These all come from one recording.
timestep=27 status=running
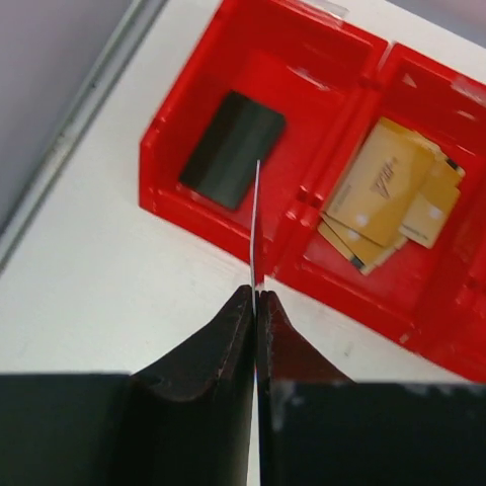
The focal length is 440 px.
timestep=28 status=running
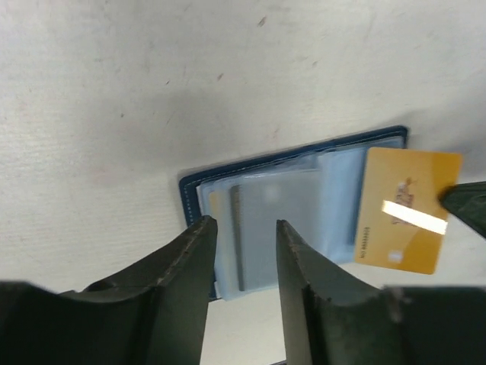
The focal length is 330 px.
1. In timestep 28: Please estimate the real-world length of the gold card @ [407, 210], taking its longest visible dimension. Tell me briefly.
That's around 3.2 in.
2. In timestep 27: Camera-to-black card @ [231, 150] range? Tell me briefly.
Approximately 14.3 in.
